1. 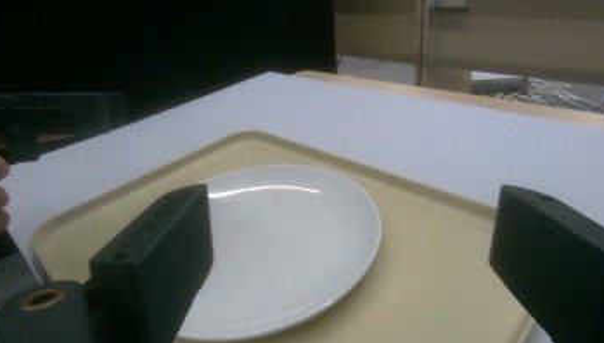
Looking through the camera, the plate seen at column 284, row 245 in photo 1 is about 11.9 inches away.
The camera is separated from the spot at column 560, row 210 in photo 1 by 3.2 inches.
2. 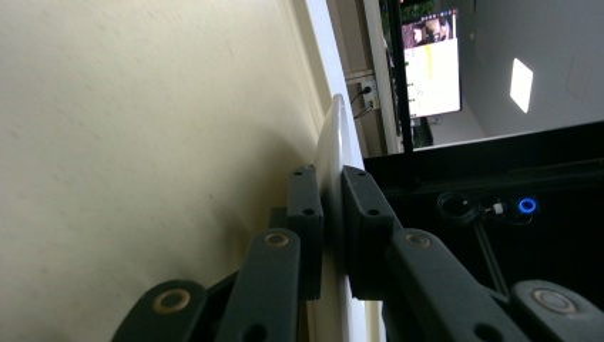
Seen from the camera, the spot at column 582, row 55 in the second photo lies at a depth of 102.2 inches.
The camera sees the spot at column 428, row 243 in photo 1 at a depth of 11.2 inches.
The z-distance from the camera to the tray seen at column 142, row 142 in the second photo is 3.1 inches.
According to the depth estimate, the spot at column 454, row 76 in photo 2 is 71.1 inches from the camera.
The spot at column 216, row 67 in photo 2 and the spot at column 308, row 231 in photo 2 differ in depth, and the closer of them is the spot at column 308, row 231 in photo 2.
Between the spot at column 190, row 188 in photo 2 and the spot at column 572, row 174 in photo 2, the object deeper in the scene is the spot at column 572, row 174 in photo 2.
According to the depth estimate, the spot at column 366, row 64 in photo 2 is 62.7 inches from the camera.
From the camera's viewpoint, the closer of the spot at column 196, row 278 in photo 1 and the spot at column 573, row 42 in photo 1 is the spot at column 196, row 278 in photo 1.
